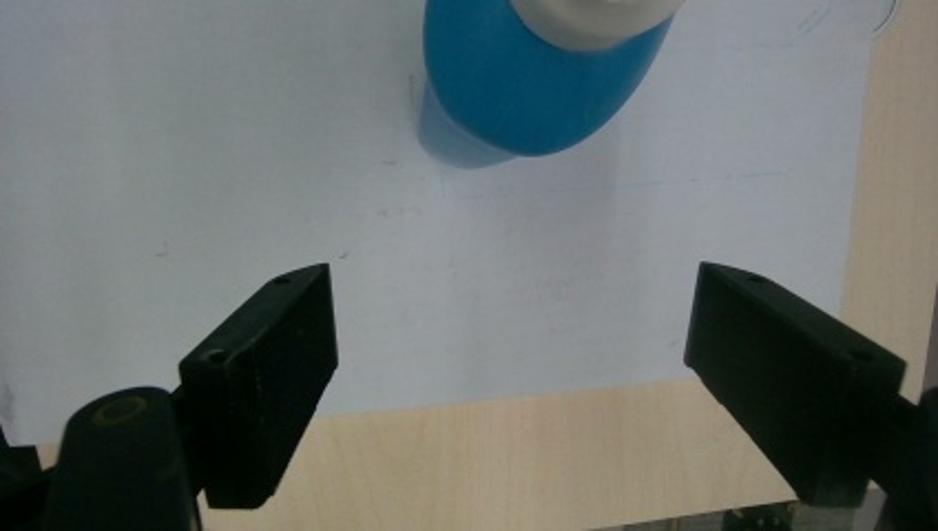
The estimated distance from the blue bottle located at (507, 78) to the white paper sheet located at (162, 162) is 22.0 centimeters.
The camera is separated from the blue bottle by 9.4 centimeters.
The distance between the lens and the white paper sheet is 24.1 centimeters.
